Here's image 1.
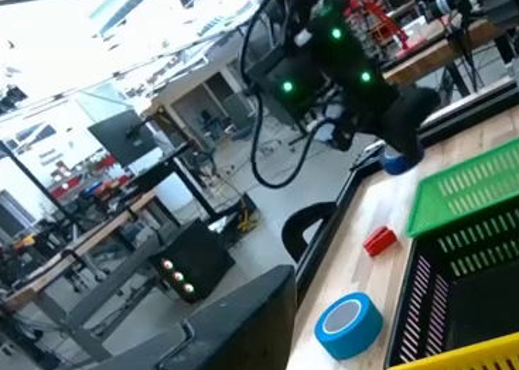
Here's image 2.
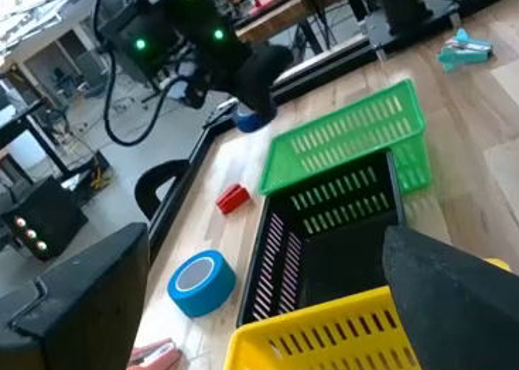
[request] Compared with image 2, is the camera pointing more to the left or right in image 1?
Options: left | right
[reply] left
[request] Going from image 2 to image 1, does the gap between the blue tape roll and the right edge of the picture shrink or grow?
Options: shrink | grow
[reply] shrink
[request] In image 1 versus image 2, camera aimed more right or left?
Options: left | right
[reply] left
